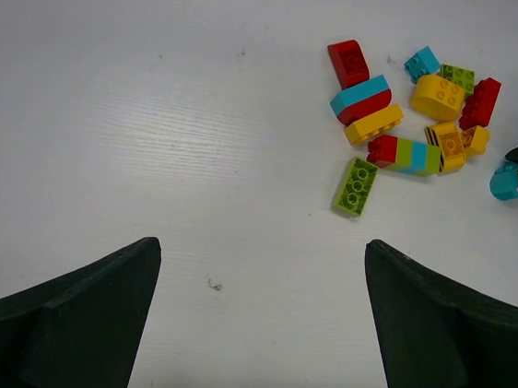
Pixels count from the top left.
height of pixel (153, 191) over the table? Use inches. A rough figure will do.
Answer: 0 inches.
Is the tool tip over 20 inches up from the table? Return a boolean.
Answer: False.
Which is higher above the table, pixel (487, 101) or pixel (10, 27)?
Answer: Pixel (487, 101).
